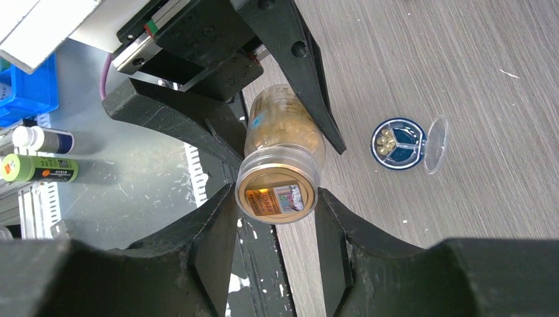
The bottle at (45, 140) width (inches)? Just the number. 1.9
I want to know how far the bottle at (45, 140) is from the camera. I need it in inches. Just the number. 21.9
